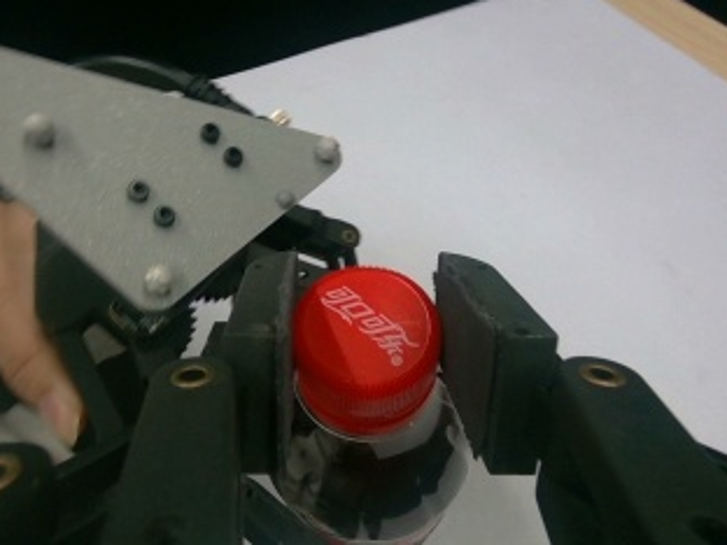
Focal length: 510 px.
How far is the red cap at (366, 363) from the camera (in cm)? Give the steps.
Real size: about 3.2 cm
Endpoints: (366, 266), (366, 434)
Size in the image = 434 - 266 = 168 px
Depth = focal length * real size / size in the image = 510 * 3.2 / 168 = 9.7 cm
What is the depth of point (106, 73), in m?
0.149
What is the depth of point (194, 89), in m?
0.134
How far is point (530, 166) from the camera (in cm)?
38.5
